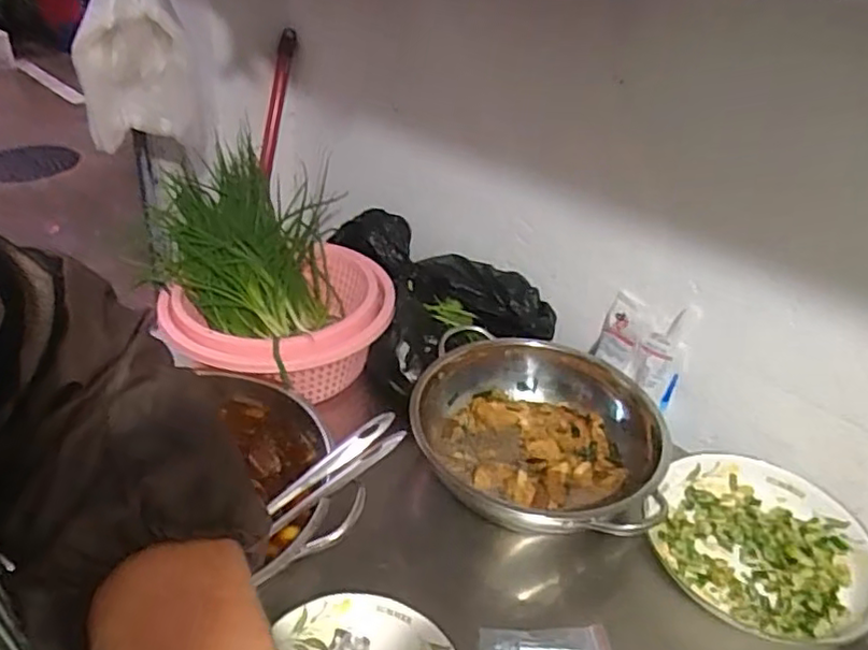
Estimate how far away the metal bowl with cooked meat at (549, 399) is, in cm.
73.8
